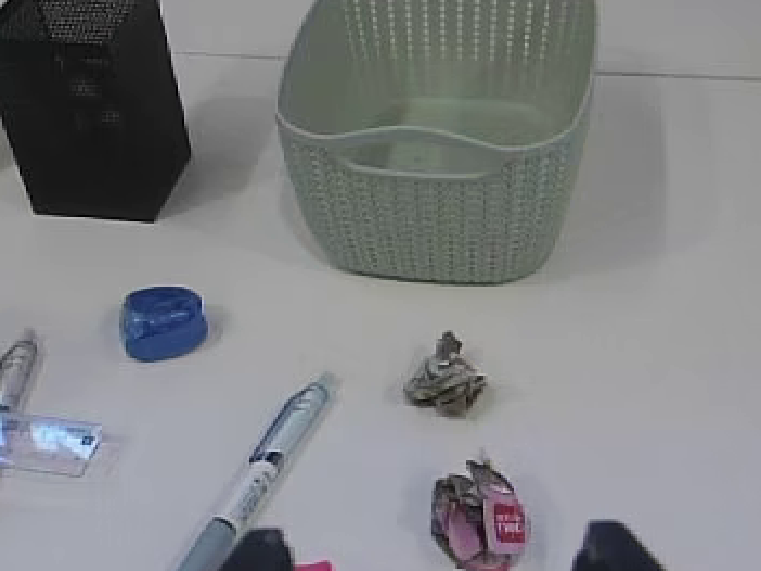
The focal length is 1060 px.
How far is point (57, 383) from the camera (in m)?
0.508
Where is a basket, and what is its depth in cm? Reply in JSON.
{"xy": [434, 103], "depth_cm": 68.0}
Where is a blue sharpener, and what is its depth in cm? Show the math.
Position in the image: (163, 324)
Edge pixels: (119, 331), (202, 314)
Span in the image = sqrt((202 - 119)^2 + (331 - 314)^2) = 85 px
True span: about 3.9 cm
Distance from the camera = focal length * true span / span in the image = 1060 * 3.9 / 85 = 48.6 cm
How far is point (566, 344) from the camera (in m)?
0.520
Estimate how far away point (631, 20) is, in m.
0.760
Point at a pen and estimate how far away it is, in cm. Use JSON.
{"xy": [250, 498], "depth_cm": 44.3}
